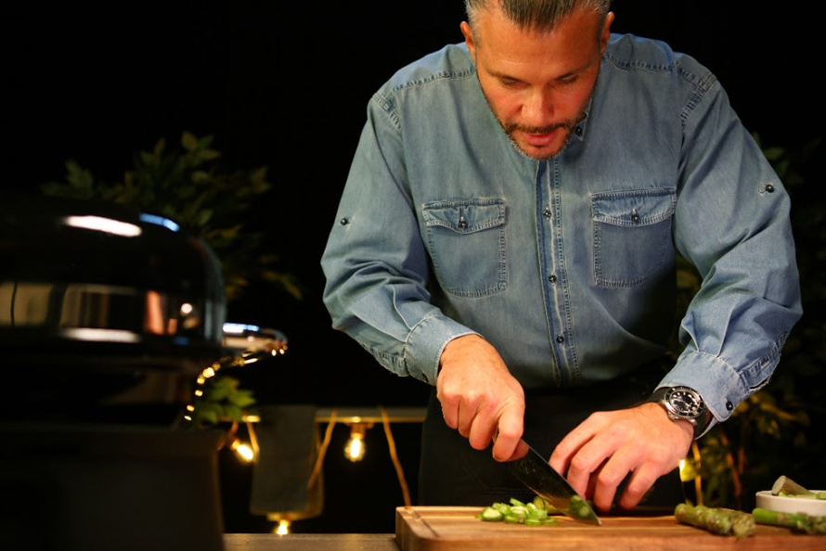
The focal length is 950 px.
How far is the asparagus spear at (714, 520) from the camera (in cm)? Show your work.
Edge pixels: (674, 515), (755, 526)
Physical size: about 11.2 cm
Apparent size = sqrt((755 - 674)^2 + (526 - 515)^2) = 82 px
Depth = focal length * physical size / apparent size = 950 * 11.2 / 82 = 129.8 cm
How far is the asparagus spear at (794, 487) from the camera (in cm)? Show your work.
Edge pixels: (771, 492), (813, 493)
Physical size: about 6.5 cm
Apparent size = sqrt((813 - 771)^2 + (493 - 492)^2) = 42 px
Depth = focal length * physical size / apparent size = 950 * 6.5 / 42 = 147.0 cm
